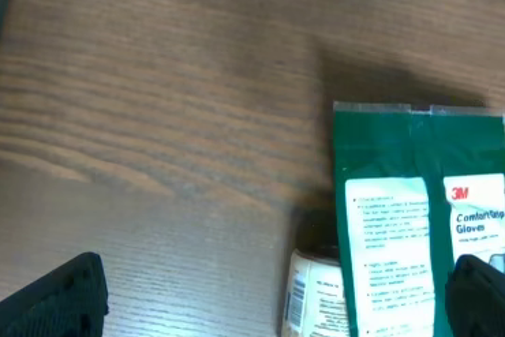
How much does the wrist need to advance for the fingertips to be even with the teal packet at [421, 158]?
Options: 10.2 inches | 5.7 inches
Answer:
5.7 inches
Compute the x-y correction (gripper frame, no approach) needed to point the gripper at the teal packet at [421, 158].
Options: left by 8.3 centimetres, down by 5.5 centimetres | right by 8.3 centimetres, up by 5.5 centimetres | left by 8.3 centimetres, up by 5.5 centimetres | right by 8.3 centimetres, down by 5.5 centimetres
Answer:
right by 8.3 centimetres, down by 5.5 centimetres
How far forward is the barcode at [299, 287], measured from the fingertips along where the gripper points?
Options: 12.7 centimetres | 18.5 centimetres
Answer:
12.7 centimetres
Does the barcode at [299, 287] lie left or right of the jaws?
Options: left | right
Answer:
right
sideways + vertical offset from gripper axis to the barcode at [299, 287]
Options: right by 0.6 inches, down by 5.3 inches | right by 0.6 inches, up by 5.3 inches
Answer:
right by 0.6 inches, down by 5.3 inches
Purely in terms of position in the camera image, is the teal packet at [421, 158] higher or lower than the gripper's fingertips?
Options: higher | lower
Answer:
higher
